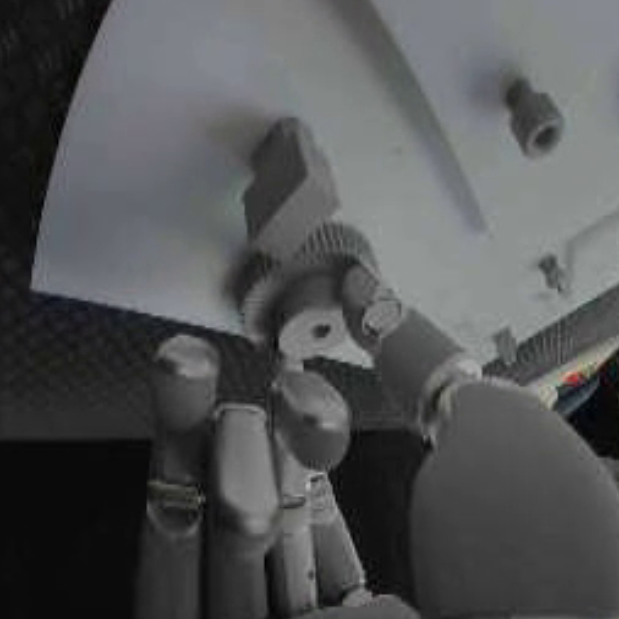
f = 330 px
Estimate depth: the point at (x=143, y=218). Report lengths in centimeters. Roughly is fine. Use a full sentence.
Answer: From the viewpoint of this photo, the point at (x=143, y=218) is 10 cm away.
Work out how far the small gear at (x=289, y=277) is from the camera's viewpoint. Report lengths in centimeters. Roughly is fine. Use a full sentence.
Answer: From the viewpoint of this photo, the small gear at (x=289, y=277) is 13 cm away.
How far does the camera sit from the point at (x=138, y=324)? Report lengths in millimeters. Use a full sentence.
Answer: The camera is separated from the point at (x=138, y=324) by 135 mm.
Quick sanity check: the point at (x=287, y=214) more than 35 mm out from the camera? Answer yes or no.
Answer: yes
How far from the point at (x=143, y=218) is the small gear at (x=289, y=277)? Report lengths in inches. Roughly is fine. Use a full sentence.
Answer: The real-world distance between the small gear at (x=289, y=277) and the point at (x=143, y=218) is approximately 2 in.
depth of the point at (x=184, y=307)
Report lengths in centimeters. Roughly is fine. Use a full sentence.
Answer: In this image, the depth of the point at (x=184, y=307) is roughly 13 cm.
